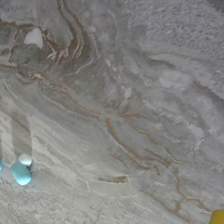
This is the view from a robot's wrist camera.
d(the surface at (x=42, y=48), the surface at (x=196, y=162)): 165 mm
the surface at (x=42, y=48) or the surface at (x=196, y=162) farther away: the surface at (x=42, y=48)
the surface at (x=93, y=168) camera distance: 215 mm
